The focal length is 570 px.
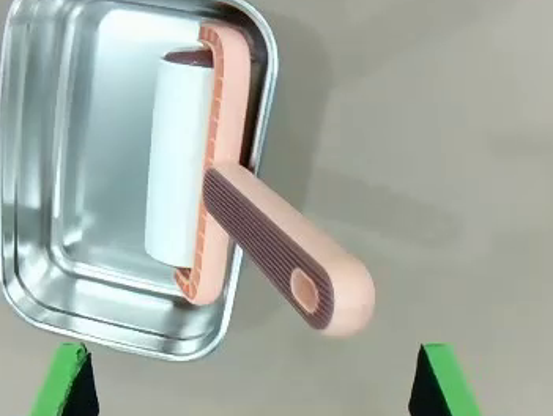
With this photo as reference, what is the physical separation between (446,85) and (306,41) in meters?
0.078

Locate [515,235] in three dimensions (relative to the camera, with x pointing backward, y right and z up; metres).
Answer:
(-0.317, 0.141, -0.016)

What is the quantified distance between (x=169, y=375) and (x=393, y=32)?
9.94 inches

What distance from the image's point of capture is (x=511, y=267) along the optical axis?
1.062 feet

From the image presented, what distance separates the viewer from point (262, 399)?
14.35 inches

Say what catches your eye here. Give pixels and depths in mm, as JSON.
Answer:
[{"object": "pink handle", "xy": [274, 245], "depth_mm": 194}]

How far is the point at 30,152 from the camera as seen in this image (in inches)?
11.42

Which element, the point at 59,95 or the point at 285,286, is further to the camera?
the point at 59,95

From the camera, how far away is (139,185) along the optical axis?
319 millimetres

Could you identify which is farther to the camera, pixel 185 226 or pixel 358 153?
pixel 358 153

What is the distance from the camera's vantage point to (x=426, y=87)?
29.3 cm

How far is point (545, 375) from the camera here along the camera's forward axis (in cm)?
34.9

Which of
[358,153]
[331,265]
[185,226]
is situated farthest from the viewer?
[358,153]

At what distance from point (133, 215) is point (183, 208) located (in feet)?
0.217

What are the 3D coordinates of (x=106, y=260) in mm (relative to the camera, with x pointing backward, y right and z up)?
(-334, -102, -32)

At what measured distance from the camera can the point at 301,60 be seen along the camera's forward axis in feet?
0.957

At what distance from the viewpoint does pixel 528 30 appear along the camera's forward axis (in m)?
0.278

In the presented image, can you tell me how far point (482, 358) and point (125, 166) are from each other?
0.251 m
